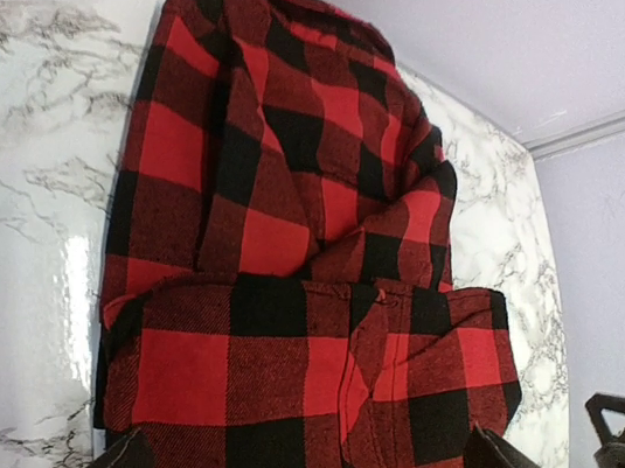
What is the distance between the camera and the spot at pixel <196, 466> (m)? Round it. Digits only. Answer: 0.14
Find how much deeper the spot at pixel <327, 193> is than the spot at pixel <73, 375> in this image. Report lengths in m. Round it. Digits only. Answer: 0.11
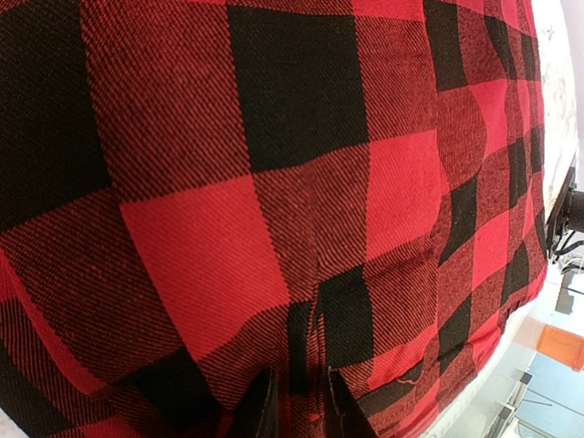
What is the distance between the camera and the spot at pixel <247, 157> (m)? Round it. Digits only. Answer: 0.07
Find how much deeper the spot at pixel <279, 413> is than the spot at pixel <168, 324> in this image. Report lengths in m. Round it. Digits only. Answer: 0.02
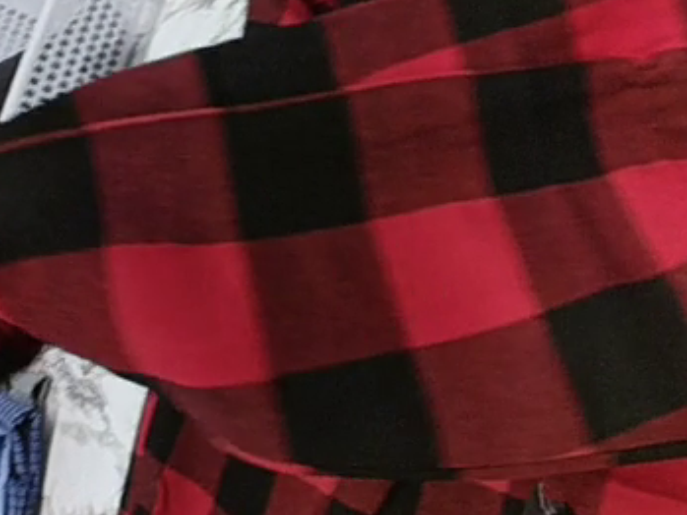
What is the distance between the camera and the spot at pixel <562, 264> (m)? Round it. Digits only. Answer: 0.20
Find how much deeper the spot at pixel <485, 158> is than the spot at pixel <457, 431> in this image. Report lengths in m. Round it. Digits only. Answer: 0.03
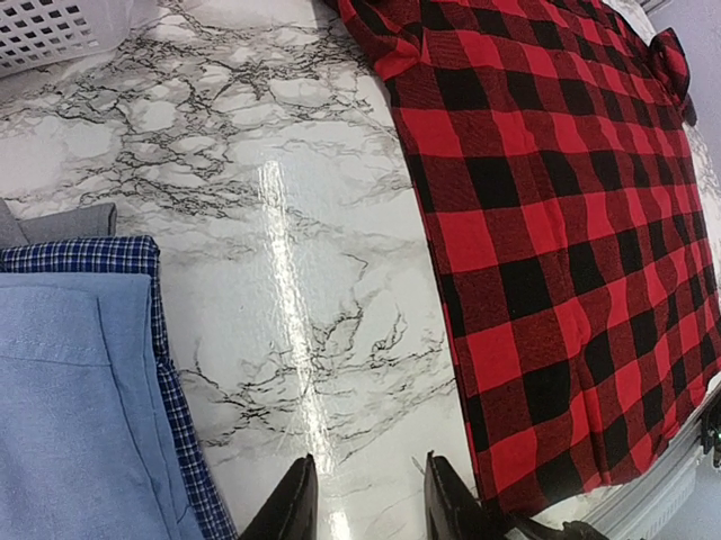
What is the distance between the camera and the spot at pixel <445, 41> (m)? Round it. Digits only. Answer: 0.26
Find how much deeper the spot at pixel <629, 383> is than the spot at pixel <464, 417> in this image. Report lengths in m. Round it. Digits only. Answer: 0.05
